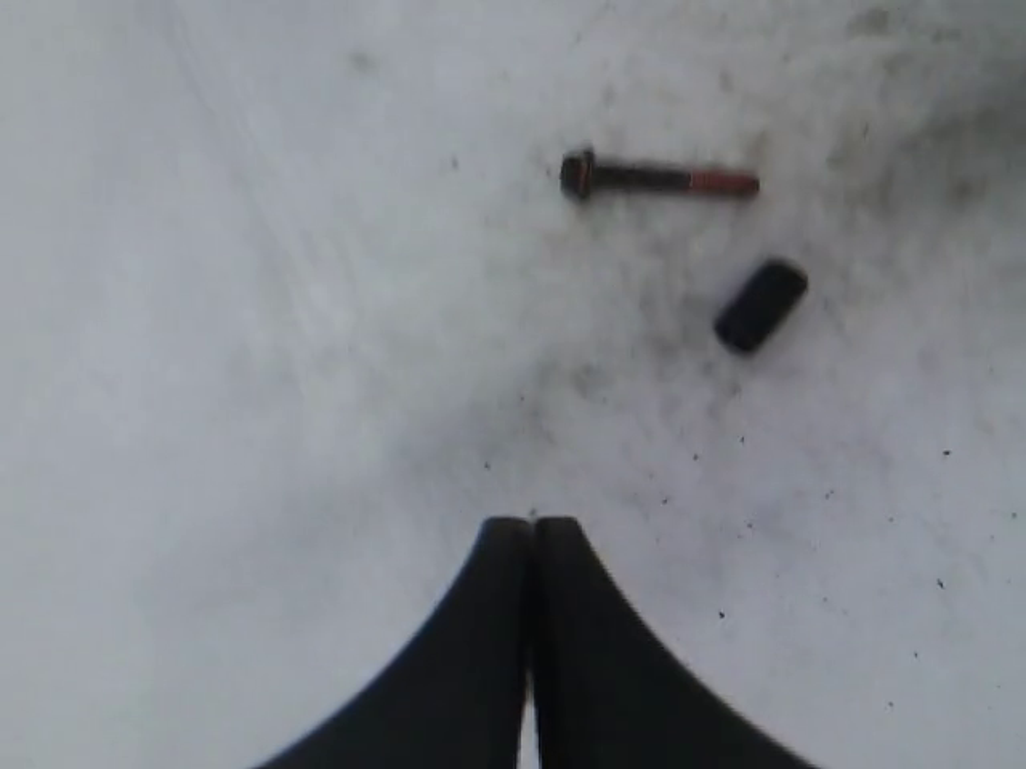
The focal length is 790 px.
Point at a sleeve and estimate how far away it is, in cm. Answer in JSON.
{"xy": [762, 306], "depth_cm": 28.0}
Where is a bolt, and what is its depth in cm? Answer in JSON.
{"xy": [658, 178], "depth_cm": 29.4}
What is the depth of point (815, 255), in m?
0.30
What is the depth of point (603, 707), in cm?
6.9
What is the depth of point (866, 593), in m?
0.28
